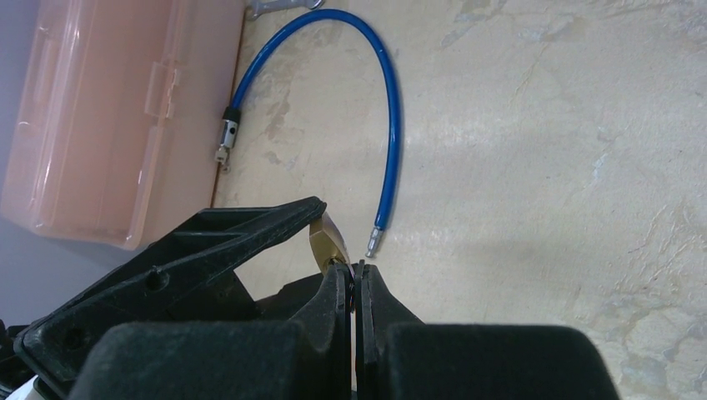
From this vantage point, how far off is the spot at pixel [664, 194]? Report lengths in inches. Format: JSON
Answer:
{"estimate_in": 10.0}
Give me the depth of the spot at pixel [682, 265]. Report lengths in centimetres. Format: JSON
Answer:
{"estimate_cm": 24.3}
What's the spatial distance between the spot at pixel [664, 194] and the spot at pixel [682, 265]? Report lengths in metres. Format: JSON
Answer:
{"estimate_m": 0.050}
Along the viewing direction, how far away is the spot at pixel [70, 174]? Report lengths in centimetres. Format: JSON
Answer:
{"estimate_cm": 41.6}
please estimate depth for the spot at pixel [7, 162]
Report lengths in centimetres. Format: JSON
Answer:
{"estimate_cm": 52.3}
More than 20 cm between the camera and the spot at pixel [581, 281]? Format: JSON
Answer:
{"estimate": true}
